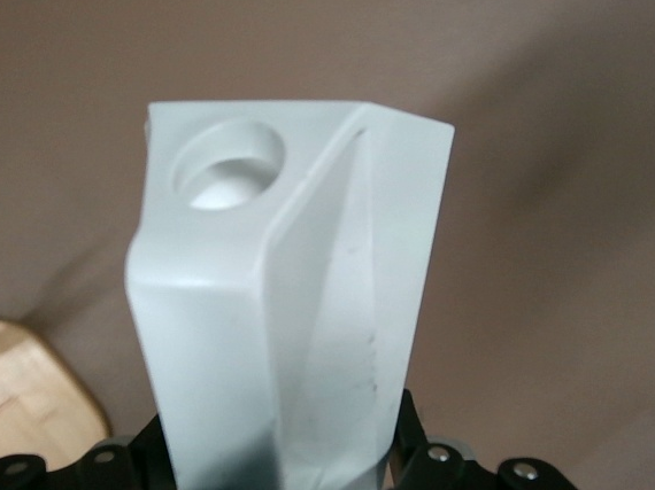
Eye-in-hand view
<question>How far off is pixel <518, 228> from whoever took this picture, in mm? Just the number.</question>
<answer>527</answer>
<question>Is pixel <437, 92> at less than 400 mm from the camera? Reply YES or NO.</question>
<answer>NO</answer>
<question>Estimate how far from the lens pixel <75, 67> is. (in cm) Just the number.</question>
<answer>46.8</answer>
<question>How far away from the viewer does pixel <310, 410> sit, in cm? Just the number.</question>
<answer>13.0</answer>
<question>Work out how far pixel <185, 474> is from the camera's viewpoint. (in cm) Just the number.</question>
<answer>11.2</answer>
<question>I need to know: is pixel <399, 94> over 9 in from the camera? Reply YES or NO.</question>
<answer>YES</answer>
